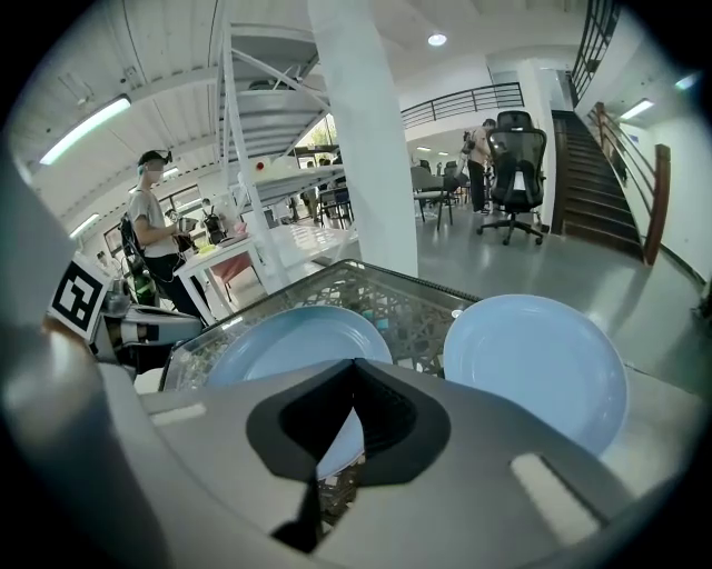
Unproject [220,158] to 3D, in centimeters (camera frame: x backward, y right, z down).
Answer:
(-152.7, -176.0, -154.9)

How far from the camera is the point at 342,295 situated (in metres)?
0.414

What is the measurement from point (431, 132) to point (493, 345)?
667.3 cm

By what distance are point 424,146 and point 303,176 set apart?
6.039 m

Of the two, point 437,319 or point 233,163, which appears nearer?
point 437,319

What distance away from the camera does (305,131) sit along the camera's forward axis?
3.270 ft

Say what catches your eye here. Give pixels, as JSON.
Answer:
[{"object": "smaller plate", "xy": [534, 361]}]

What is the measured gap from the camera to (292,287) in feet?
1.586

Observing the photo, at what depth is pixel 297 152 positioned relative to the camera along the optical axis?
14.752 feet

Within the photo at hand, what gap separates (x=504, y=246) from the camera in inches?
48.34

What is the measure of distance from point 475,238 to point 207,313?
2.418 m

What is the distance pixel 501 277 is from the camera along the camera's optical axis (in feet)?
2.942

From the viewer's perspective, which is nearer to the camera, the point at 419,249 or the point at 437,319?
the point at 437,319

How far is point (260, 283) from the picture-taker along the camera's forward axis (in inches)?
87.81

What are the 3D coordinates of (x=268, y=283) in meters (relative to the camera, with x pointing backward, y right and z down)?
(-1.205, -0.681, 0.045)

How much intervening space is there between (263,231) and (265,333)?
516mm

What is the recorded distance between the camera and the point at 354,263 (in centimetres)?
53.7
